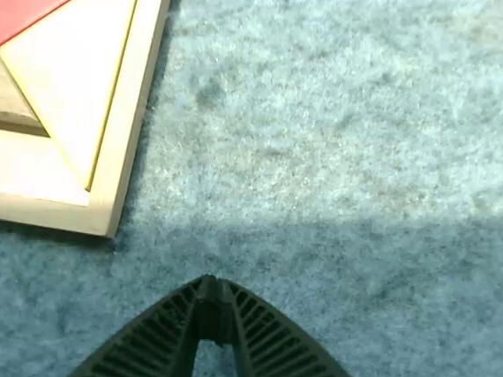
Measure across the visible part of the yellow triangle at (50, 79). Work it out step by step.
Actual span ~ 4.1 cm
Opposite edges: (9, 69), (111, 94)
Apparent span = sqrt((111 - 9)**2 + (94 - 69)**2) = 105 px
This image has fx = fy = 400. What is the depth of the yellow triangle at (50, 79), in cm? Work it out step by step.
Distance = focal length * actual span / apparent span = 400 * 4.1 / 105 = 15.6 cm
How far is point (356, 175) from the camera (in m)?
0.144
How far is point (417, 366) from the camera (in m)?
0.131
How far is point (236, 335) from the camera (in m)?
0.103
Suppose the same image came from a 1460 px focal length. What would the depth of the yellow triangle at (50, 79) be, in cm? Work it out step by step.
Distance = focal length * actual span / apparent span = 1460 * 4.1 / 105 = 57.0 cm
